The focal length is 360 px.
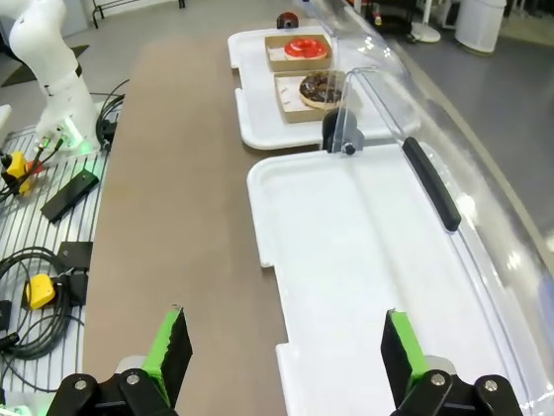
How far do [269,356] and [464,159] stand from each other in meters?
0.29

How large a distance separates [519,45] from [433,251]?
3.80 metres

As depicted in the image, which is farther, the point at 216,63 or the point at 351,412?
the point at 216,63

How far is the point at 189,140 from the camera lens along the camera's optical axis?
61.3cm

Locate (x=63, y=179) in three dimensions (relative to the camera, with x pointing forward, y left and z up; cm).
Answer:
(77.7, 52.7, 7.4)

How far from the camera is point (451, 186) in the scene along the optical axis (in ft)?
0.88

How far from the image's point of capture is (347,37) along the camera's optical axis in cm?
47.3

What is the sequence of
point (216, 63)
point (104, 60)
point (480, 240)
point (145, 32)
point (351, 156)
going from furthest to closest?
point (145, 32)
point (104, 60)
point (216, 63)
point (351, 156)
point (480, 240)

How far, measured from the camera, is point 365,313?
401 mm

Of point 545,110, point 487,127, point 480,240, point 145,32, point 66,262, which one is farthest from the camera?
point 145,32

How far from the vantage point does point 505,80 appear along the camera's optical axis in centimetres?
233.1

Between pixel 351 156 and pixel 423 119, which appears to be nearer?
pixel 423 119

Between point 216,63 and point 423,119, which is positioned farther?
point 216,63

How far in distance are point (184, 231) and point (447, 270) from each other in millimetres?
362

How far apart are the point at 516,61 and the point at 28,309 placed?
3715 mm

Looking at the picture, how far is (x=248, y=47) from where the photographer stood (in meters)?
0.81

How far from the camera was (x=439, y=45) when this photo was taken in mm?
2672

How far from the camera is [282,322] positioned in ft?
1.32

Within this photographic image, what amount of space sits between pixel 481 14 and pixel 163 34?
283.7 cm

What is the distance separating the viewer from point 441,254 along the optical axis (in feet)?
1.46

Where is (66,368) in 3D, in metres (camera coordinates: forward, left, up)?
(0.496, 0.361, -0.274)

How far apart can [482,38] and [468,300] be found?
3.14m

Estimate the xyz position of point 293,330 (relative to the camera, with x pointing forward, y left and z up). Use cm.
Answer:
(38.8, -1.9, -13.8)
